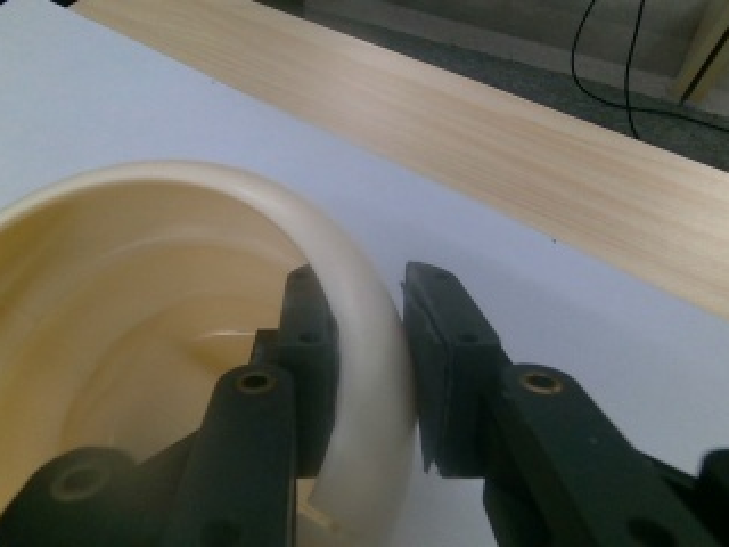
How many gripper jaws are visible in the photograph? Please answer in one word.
Two
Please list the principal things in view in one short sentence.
A cream round container, a dark gripper, a white surface, a pale wooden strip and black cables are in view.
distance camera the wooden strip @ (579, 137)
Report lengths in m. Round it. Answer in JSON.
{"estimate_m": 0.28}
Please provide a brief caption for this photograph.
Gripper at a cream container's rim
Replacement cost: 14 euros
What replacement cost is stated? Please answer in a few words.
14 euros
